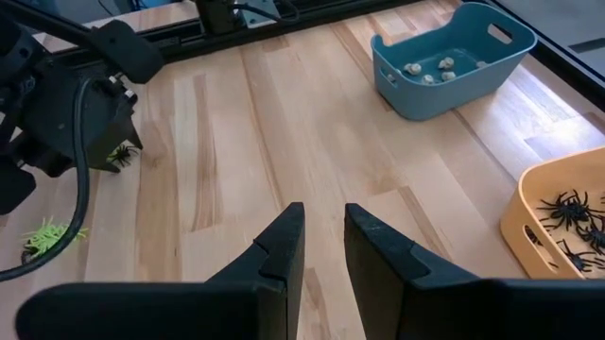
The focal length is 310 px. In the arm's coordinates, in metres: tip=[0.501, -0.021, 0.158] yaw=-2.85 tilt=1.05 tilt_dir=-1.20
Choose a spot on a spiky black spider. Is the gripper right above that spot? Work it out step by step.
Spiky black spider: pixel (570, 211)
Spot straight below the gripper: (341, 322)
Gap right in the picture ≈ 0.196 m
Gap up in the picture ≈ 0.078 m
Picture right, in the arm's axes = (cos(yaw), sin(yaw)) = (cos(-2.85), sin(-2.85)) = (-0.958, -0.287)
Picture up, in the arm's axes = (-sin(yaw), cos(yaw)) = (0.287, -0.958)
Move = gap right * picture right + gap up * picture up = 0.196 * (-0.958, -0.287) + 0.078 * (0.287, -0.958) = (-0.165, -0.131) m
Target = tip + move = (0.501, -0.021) + (-0.165, -0.131) = (0.336, -0.152) m
Distance to move = sqrt((-0.165)^2 + (-0.131)^2) = 0.211 m
Lined up (within 0.02 m)? 0.211 >= 0.02, so no
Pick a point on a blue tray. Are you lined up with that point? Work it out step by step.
Blue tray: pixel (465, 41)
Spot straight below the gripper: (341, 322)
Gap right in the picture ≈ 0.177 m
Gap up in the picture ≈ 0.306 m
Picture right, in the arm's axes = (cos(yaw), sin(yaw)) = (cos(-2.85), sin(-2.85)) = (-0.958, -0.287)
Picture up, in the arm's axes = (-sin(yaw), cos(yaw)) = (0.287, -0.958)
Move = gap right * picture right + gap up * picture up = 0.177 * (-0.958, -0.287) + 0.306 * (0.287, -0.958) = (-0.082, -0.344) m
Target = tip + move = (0.501, -0.021) + (-0.082, -0.344) = (0.419, -0.365) m
Distance to move = sqrt((-0.082)^2 + (-0.344)^2) = 0.354 m
Lined up (within 0.02 m)? 0.354 >= 0.02, so no
